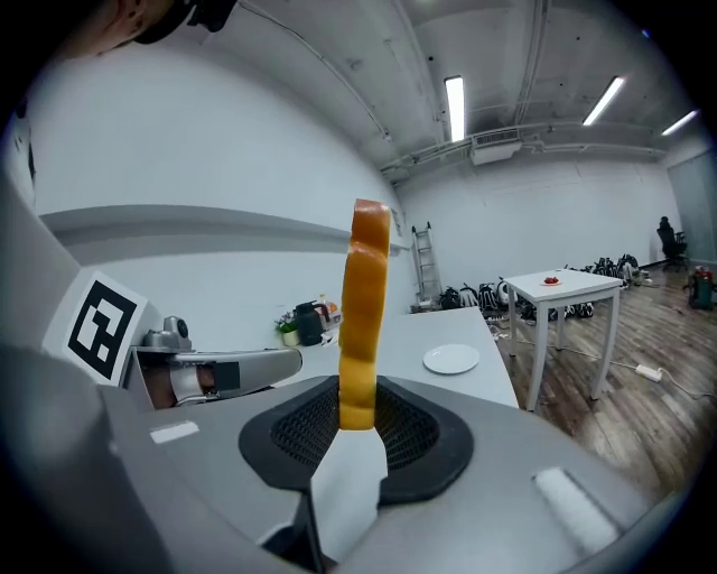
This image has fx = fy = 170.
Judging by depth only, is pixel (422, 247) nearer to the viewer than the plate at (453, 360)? no
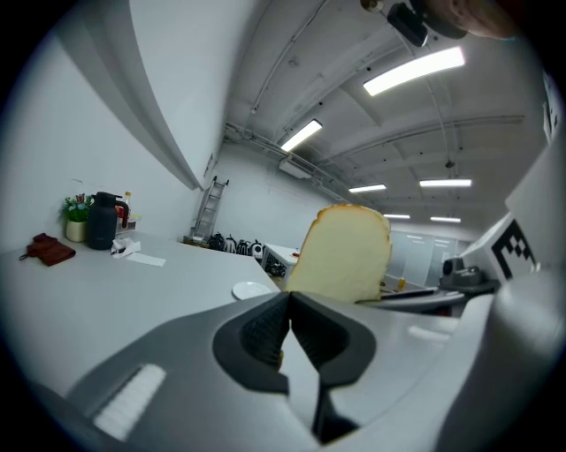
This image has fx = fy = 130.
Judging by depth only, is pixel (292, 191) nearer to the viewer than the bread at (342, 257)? no
